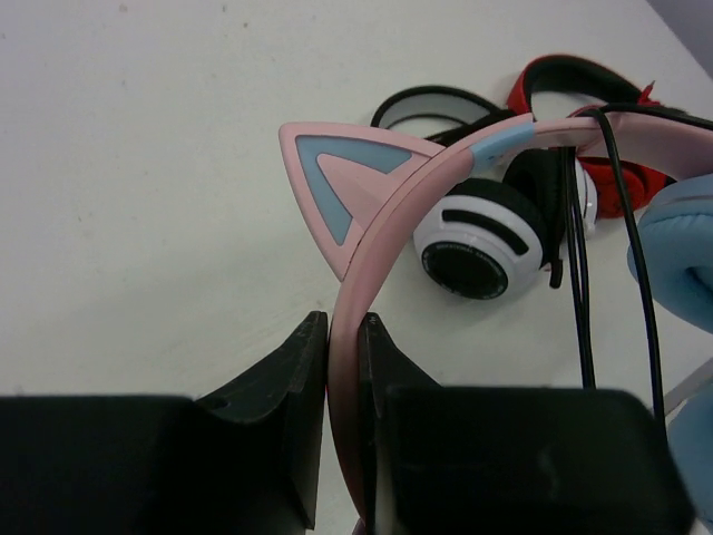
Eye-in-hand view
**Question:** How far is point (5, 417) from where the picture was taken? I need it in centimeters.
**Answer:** 3.4 cm

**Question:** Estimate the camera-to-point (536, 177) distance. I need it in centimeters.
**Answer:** 32.0 cm

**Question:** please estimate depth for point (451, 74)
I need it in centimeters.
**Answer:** 45.0 cm

